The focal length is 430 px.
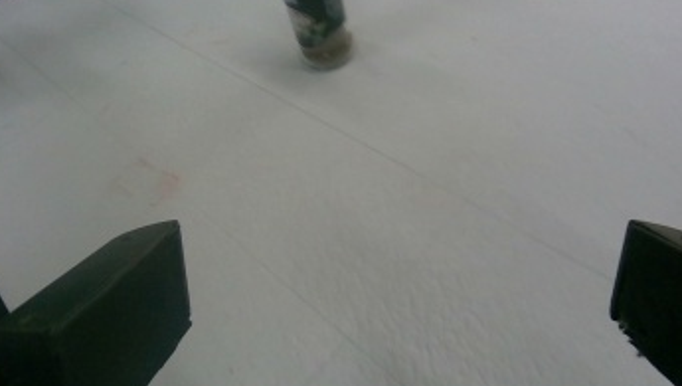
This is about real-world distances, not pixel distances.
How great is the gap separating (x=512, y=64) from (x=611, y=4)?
0.09 meters

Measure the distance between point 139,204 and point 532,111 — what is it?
0.24 meters

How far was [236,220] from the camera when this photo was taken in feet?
0.81

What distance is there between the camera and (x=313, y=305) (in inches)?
8.14

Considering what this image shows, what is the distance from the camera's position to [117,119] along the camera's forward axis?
32.3 cm

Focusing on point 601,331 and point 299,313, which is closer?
point 601,331

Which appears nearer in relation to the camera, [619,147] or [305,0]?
[619,147]

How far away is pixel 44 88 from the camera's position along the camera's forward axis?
0.37m

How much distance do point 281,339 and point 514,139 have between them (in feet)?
0.54

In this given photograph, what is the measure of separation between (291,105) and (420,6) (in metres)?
0.13

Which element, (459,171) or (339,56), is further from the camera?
(339,56)

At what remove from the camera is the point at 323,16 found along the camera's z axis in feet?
0.90

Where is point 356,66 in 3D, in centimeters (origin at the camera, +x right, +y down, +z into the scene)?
(1.2, -8.9, 30.6)

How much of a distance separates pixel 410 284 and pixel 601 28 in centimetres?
22.0

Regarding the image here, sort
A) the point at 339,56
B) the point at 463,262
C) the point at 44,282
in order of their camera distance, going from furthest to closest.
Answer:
the point at 339,56
the point at 44,282
the point at 463,262

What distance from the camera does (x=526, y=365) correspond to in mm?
172

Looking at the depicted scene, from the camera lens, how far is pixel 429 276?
0.20 meters

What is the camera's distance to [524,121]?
0.811 ft

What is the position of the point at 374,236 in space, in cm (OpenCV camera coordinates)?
(1.8, 2.3, 22.2)

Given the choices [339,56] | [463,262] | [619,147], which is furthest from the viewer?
[339,56]

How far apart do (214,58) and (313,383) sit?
262mm

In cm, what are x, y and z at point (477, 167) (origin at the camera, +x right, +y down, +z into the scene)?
(7.5, -1.4, 23.5)

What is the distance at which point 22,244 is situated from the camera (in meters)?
0.27
